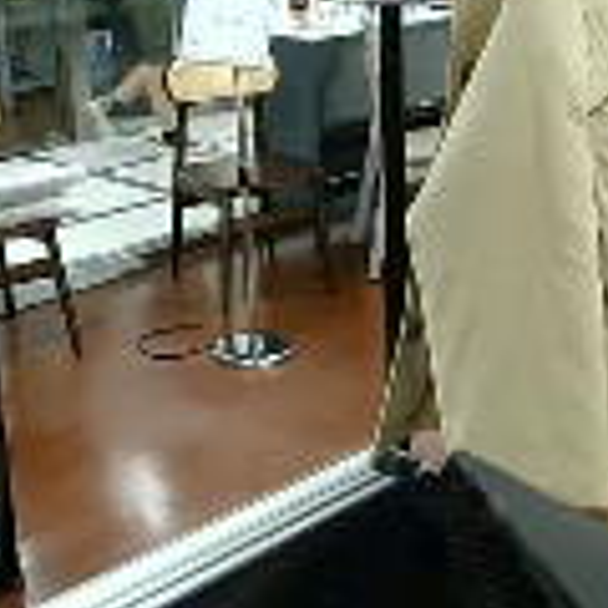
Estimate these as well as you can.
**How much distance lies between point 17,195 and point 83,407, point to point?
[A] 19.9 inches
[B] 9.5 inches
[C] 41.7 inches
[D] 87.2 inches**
A

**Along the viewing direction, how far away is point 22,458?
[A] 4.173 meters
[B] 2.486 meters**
B

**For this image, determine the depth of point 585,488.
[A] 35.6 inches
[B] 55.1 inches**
A

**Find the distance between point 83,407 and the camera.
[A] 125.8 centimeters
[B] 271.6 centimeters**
B

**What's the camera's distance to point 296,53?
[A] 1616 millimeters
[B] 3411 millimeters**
B

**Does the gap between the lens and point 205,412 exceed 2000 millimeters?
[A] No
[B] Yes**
B

